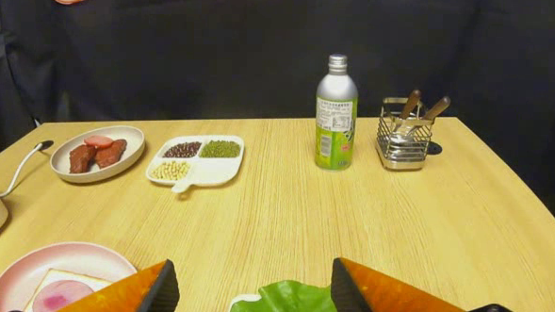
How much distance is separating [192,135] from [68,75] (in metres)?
0.610

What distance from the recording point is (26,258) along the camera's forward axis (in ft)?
0.837

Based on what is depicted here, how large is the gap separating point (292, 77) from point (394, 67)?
0.808ft

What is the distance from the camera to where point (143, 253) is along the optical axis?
1.089ft

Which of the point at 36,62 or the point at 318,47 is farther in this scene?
the point at 36,62

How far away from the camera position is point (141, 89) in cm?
79.4

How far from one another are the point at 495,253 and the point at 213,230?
13.91 inches

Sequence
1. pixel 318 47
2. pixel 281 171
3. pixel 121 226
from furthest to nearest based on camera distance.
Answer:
1. pixel 318 47
2. pixel 281 171
3. pixel 121 226

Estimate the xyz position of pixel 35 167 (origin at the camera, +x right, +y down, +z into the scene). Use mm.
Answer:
(-514, 37, 514)

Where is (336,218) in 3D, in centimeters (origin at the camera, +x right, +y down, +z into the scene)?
(7.4, 8.9, 37.5)

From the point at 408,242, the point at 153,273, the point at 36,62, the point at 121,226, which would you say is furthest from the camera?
the point at 36,62

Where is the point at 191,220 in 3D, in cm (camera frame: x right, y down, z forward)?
(-11.0, 9.7, 38.5)

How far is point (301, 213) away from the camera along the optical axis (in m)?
0.388

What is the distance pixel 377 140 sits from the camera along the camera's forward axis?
0.509 meters

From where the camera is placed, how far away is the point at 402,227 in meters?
0.349

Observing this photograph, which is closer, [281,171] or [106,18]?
[281,171]

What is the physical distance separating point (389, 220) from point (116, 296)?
0.333 metres

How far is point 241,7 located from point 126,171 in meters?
0.478

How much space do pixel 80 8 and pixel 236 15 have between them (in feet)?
1.632

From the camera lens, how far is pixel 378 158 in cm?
48.3

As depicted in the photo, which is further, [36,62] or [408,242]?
[36,62]

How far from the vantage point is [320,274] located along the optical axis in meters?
0.302

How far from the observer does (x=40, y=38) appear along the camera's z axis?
75.0cm
